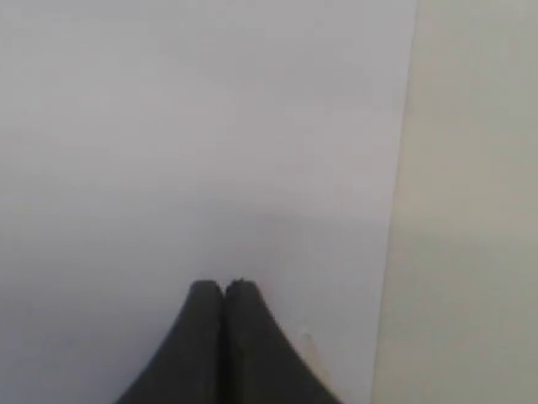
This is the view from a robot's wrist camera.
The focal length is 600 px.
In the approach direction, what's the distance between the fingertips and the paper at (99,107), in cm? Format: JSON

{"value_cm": 4.3}

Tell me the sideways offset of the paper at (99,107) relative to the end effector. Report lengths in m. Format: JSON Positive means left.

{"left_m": 0.031}

